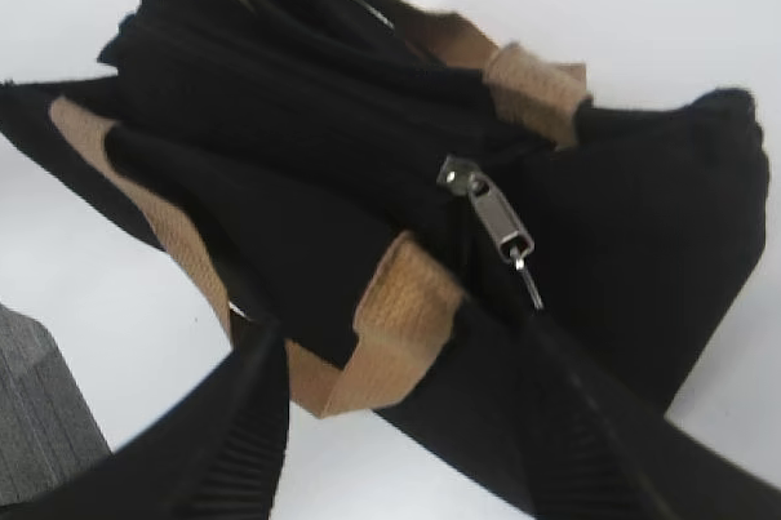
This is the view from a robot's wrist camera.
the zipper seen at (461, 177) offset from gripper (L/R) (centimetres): right: 1.7
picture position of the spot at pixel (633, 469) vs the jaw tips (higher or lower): lower
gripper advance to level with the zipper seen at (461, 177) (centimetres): 5.8
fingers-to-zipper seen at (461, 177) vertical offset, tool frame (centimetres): up: 2.0
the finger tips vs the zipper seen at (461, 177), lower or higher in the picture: lower
